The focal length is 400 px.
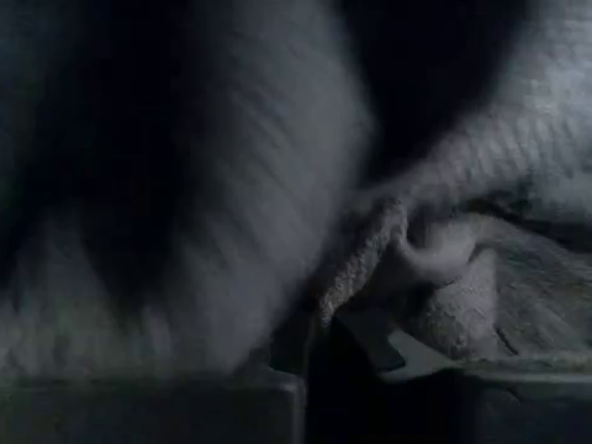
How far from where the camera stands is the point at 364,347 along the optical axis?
0.235 feet

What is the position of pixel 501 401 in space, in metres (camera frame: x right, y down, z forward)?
(0.019, 0.016, 0.037)

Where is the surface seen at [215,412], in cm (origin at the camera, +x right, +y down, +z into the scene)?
(-0.7, 1.7, 3.4)

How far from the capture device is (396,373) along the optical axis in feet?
0.202

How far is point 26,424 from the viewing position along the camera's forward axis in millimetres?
34

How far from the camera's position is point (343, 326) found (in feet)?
0.273

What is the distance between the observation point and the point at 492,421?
39 mm

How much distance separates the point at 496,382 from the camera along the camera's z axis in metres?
0.037

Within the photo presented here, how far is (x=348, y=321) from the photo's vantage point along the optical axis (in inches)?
3.29

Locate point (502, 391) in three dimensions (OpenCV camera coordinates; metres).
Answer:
(0.019, 0.015, 0.037)

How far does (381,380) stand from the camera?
2.52 inches

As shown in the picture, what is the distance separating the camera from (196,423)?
0.114 ft
